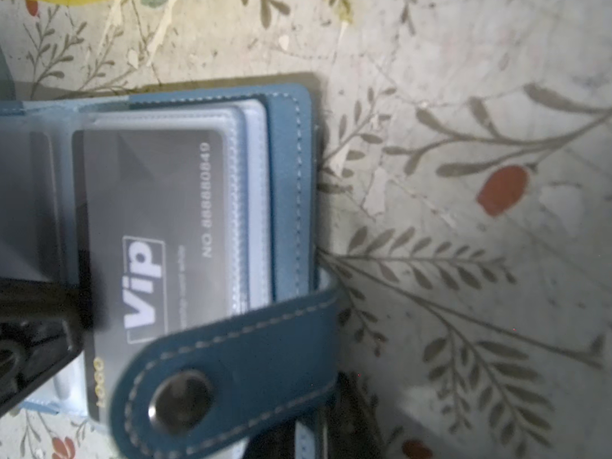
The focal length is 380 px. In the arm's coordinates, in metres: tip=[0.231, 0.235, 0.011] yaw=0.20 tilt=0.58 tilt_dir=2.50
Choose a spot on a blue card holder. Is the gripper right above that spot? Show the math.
Blue card holder: pixel (261, 391)
Going straight down, the gripper lands at: (317, 396)
Offset right in the picture ≈ 0.002 m
Offset up in the picture ≈ 0.017 m
Picture right, in the arm's axes = (cos(yaw), sin(yaw)) = (cos(0.20), sin(0.20)) = (0.980, 0.199)
Picture up, in the arm's axes = (-sin(yaw), cos(yaw)) = (-0.199, 0.980)
Move = offset right × picture right + offset up × picture up = 0.002 × (0.980, 0.199) + 0.017 × (-0.199, 0.980) = (-0.001, 0.017) m
Target = tip + move = (0.231, 0.235) + (-0.001, 0.017) = (0.230, 0.252) m
Distance to move = √((-0.001)² + 0.017²) = 0.017 m
Lined up (within 0.02 m)? 0.017 < 0.02, so yes
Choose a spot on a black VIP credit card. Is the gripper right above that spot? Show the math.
Black VIP credit card: pixel (156, 224)
Going straight down, the gripper lands at: (317, 396)
Offset right in the picture ≈ -0.038 m
Offset up in the picture ≈ 0.040 m
Picture right, in the arm's axes = (cos(yaw), sin(yaw)) = (cos(0.20), sin(0.20)) = (0.980, 0.199)
Picture up, in the arm's axes = (-sin(yaw), cos(yaw)) = (-0.199, 0.980)
Move = offset right × picture right + offset up × picture up = -0.038 × (0.980, 0.199) + 0.040 × (-0.199, 0.980) = (-0.045, 0.032) m
Target = tip + move = (0.231, 0.235) + (-0.045, 0.032) = (0.186, 0.267) m
Distance to move = √((-0.045)² + 0.032²) = 0.055 m
Lined up (within 0.02 m)? 0.055 ≥ 0.02, so no
